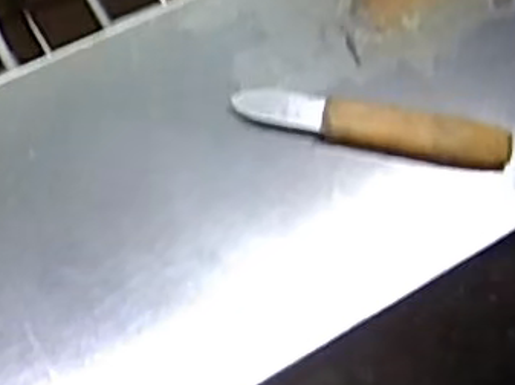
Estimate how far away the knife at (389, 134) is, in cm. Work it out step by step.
Opposite edges: (231, 97), (513, 154)
Real span across the view ≈ 16.8 cm
Apparent span = √((513 - 231)² + (154 - 97)²) = 288 px
Focal length ≈ 940 px
Depth = focal length × real span / apparent span = 940 × 16.8 / 288 = 54.8 cm
